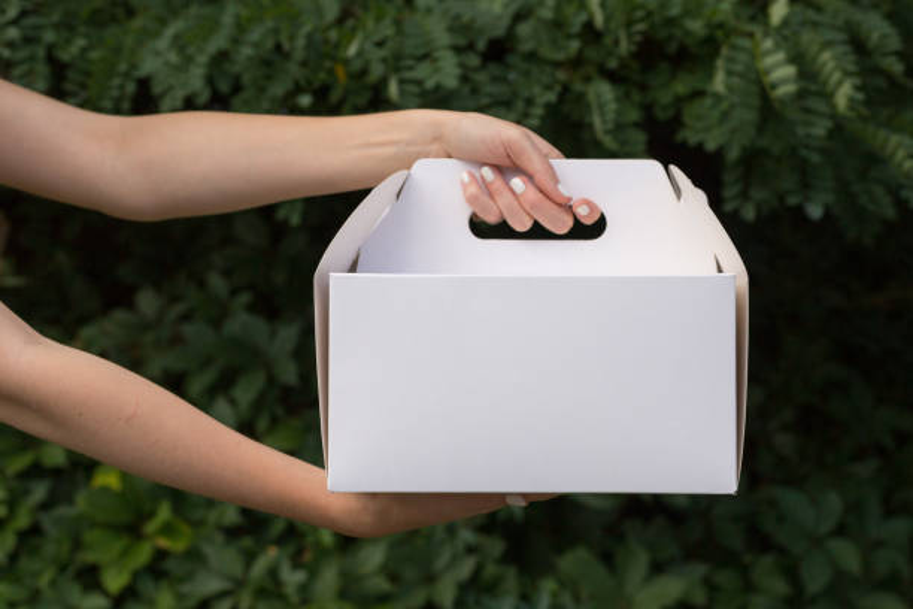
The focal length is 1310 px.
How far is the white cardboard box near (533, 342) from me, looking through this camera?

around 0.834 metres

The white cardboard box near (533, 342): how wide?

around 0.275 metres

